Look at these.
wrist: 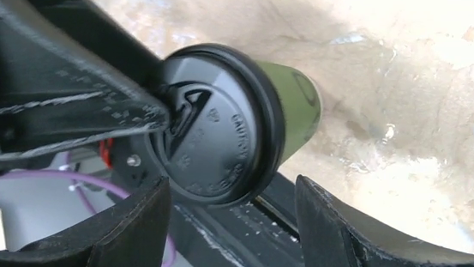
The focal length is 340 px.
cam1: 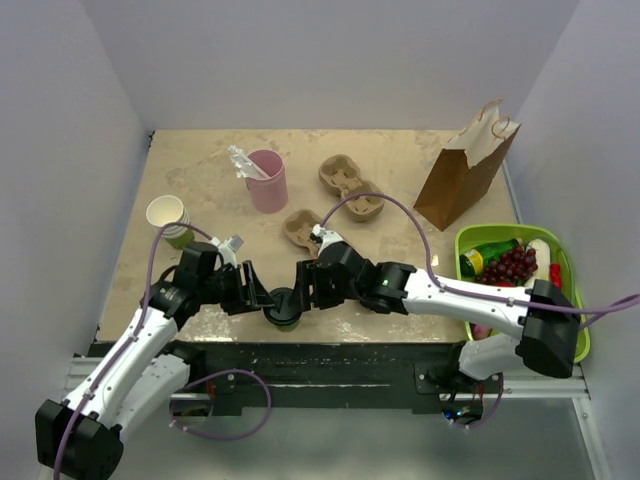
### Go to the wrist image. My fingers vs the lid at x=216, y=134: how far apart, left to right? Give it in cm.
0.8 cm left.

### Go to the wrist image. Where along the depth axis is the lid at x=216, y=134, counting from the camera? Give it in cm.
Approximately 16.4 cm.

